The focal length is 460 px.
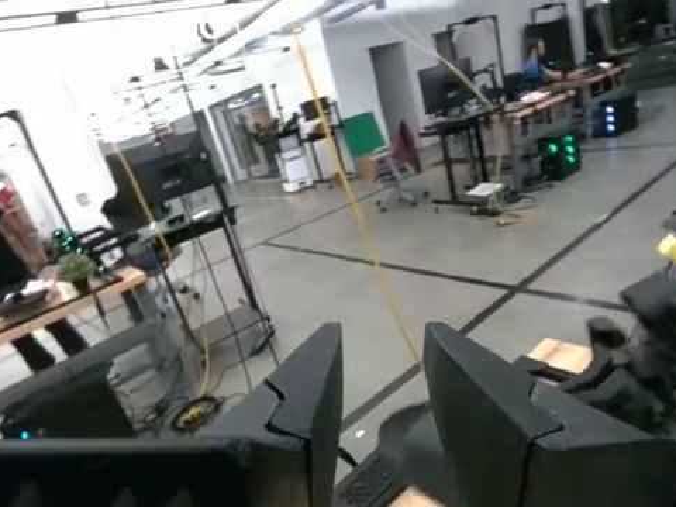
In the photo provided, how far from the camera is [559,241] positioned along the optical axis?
3516 millimetres

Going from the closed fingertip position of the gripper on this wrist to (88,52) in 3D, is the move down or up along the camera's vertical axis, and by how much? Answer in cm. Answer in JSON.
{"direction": "up", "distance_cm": 179.4}

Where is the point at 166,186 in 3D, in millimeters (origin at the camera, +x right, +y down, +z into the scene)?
(-1037, -405, 2763)

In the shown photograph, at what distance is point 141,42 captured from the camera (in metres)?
4.168

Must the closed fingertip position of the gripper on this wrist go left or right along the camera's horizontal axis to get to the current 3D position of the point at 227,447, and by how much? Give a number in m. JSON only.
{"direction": "left", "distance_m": 0.019}

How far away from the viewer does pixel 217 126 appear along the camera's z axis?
5.868 meters

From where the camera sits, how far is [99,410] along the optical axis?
7.439 ft

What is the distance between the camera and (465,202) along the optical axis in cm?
475.1

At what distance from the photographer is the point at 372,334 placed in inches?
116.74

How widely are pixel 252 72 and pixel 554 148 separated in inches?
145.26

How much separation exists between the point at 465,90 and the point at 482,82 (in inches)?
17.49

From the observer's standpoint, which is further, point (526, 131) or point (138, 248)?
point (526, 131)

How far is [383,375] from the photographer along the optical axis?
251.1 centimetres

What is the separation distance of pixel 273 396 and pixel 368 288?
3.604m

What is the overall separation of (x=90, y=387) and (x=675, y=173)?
5044 mm

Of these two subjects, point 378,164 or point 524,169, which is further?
point 378,164

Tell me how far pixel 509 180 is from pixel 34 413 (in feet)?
14.582

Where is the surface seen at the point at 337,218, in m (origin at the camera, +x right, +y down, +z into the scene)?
(-0.008, -0.428, 5.686)

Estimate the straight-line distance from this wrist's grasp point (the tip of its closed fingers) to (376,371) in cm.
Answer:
253.9

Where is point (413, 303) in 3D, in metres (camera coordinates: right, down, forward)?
(0.532, 0.354, 3.219)

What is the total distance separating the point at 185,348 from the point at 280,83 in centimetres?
403.8

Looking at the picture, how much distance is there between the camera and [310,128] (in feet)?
20.287

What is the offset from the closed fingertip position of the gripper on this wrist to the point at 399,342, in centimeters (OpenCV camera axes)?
(36.5, 52.8, 267.9)

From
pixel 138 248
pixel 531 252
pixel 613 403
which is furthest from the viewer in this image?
pixel 531 252

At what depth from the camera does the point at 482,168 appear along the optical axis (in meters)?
4.820

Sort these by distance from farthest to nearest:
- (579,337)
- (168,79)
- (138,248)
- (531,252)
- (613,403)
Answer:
1. (168,79)
2. (531,252)
3. (138,248)
4. (579,337)
5. (613,403)

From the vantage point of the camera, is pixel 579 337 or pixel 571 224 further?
pixel 571 224
